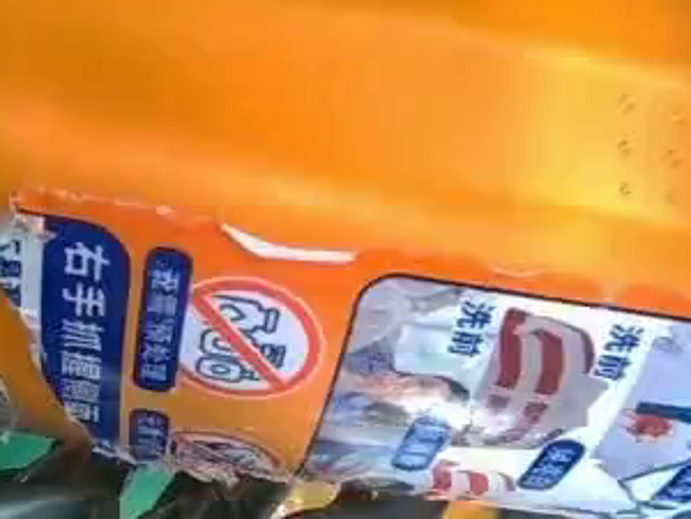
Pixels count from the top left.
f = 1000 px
labelled bottle pixel	(272, 98)
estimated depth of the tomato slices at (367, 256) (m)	not in this picture
